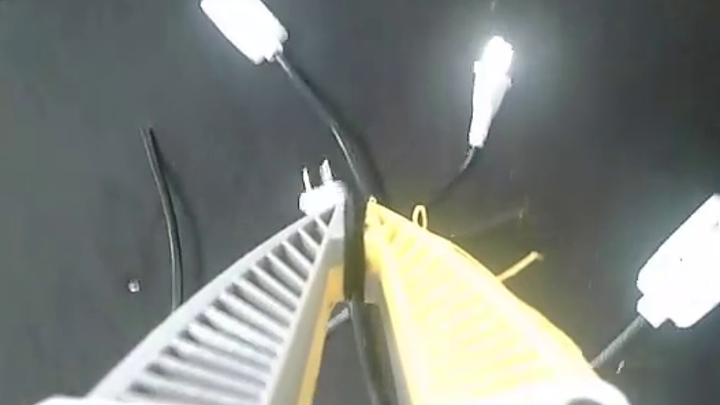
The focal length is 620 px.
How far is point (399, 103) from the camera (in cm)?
34.6
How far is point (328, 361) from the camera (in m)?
0.31
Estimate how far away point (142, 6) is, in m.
0.44
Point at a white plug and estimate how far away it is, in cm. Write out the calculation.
Pixel: (493, 64)
Opposite edges: (486, 140), (496, 36)
Span in the image = √((496 - 486)² + (140 - 36)²) = 104 px
Physical span ≈ 5.9 cm
Distance = focal length · physical span / span in the image = 620 · 5.9 / 104 = 35.2 cm
